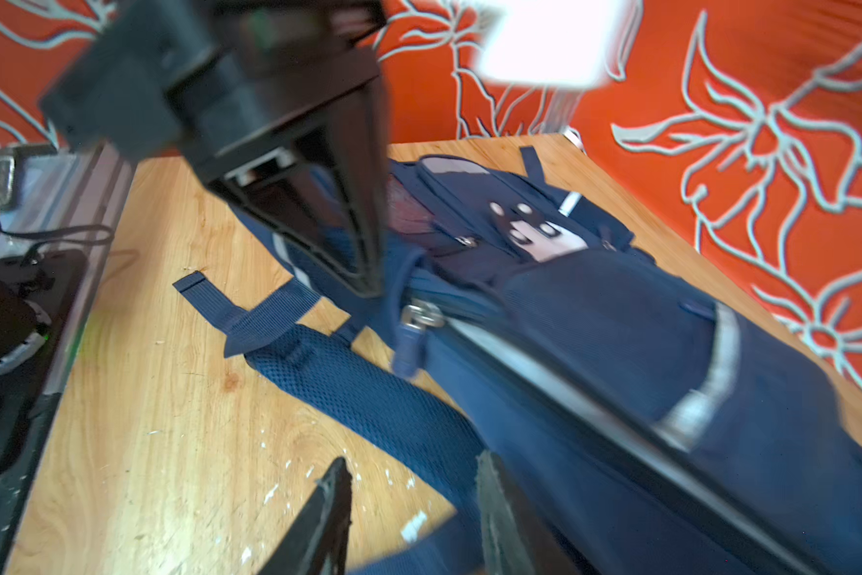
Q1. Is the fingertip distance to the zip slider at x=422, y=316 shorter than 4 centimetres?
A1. No.

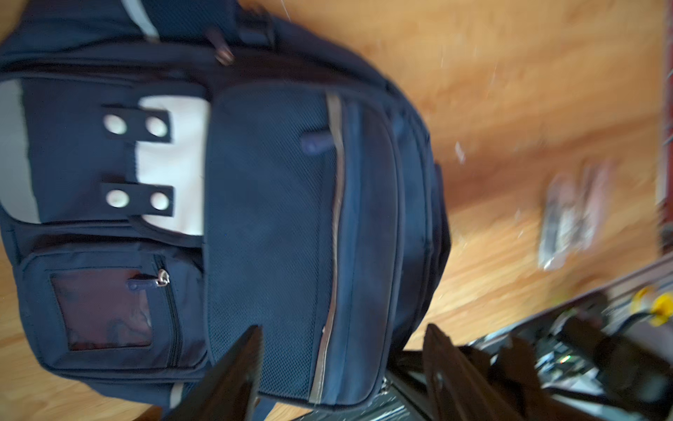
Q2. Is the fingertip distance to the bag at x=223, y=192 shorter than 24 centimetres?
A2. Yes.

